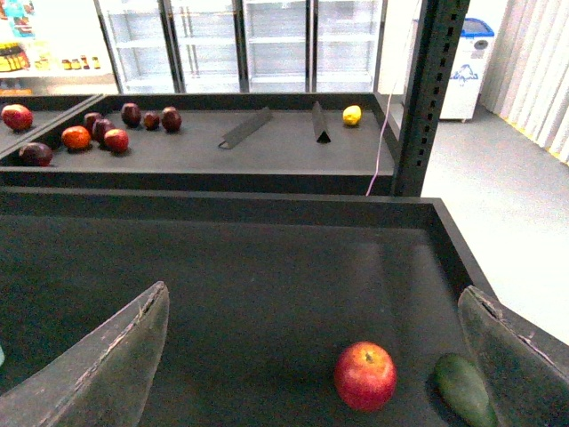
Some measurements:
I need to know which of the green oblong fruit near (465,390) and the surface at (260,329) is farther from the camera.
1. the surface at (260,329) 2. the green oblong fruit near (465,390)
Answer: 1
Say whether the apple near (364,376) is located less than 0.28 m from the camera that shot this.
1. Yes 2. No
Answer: 2
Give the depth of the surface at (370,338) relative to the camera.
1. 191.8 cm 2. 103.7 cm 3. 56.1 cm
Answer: 3
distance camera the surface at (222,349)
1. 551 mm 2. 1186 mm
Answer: 1
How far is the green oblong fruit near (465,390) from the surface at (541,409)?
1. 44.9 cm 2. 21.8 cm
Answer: 1
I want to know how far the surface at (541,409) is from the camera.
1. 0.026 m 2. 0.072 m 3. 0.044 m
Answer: 2
